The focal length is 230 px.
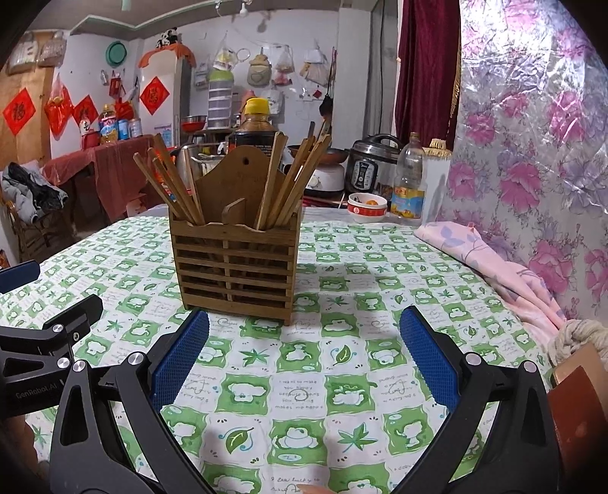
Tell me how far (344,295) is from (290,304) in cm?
9.9

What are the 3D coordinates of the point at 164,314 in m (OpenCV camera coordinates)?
(-0.179, 0.090, 0.249)

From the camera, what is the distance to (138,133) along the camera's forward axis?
58.97 inches

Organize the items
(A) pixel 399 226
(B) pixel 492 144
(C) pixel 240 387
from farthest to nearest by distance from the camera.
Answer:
(A) pixel 399 226, (B) pixel 492 144, (C) pixel 240 387

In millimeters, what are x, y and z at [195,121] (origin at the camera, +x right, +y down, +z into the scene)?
(-999, -1105, 1753)

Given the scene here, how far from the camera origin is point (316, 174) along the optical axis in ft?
2.783

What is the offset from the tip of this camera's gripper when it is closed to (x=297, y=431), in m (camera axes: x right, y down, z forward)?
(-0.007, 0.111, 0.010)

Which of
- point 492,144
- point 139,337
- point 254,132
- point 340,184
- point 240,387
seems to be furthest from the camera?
point 340,184

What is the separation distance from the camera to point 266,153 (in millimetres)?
267

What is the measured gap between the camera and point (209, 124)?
1.869 m

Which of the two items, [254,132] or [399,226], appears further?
[399,226]

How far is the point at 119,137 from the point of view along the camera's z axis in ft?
4.212

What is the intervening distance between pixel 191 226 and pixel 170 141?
2.380 metres

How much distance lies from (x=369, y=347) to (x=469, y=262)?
0.324 metres

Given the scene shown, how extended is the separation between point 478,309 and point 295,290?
290 millimetres

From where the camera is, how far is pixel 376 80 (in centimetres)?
176.1

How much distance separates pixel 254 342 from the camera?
0.230 metres

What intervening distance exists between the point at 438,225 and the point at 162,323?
0.595m

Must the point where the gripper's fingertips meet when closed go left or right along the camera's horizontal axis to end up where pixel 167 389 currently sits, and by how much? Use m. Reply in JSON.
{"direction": "left", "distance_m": 0.050}

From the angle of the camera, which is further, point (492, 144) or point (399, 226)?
point (399, 226)

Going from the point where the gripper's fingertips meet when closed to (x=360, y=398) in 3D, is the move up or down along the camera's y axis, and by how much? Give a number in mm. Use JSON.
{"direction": "down", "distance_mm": 101}

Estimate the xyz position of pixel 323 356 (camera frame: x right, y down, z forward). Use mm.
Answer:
(19, 115, 217)

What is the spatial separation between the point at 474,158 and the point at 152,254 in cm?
77.6

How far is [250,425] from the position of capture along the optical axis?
0.141 meters

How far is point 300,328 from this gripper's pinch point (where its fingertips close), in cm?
14.1

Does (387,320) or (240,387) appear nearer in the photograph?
(240,387)

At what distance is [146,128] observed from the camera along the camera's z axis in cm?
187.5
